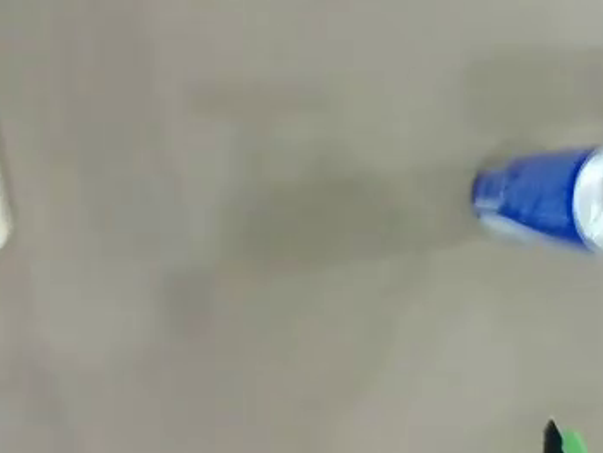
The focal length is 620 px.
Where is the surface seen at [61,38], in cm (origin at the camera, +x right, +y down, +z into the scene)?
(-14.9, -11.5, 35.5)

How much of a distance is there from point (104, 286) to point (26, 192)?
7.6cm

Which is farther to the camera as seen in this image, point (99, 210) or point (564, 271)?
point (564, 271)

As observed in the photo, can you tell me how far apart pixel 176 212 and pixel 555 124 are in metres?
0.256

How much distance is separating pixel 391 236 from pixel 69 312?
20.7cm

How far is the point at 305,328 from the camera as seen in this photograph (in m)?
0.387

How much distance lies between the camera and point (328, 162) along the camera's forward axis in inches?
15.00

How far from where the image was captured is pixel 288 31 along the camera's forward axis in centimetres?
37.2

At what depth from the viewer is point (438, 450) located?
0.405 metres

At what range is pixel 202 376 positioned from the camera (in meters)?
0.381

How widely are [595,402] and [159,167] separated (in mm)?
349

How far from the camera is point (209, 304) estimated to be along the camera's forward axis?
379mm

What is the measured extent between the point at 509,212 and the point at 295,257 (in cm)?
13.1

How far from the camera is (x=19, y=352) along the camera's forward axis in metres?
0.366

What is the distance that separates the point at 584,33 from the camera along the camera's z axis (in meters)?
0.395

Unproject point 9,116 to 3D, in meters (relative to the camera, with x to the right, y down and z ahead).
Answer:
(-0.181, -0.068, 0.355)

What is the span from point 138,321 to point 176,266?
0.138 ft

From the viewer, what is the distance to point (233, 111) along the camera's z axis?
372 millimetres

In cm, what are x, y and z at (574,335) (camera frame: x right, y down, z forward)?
(19.3, 7.7, 41.1)
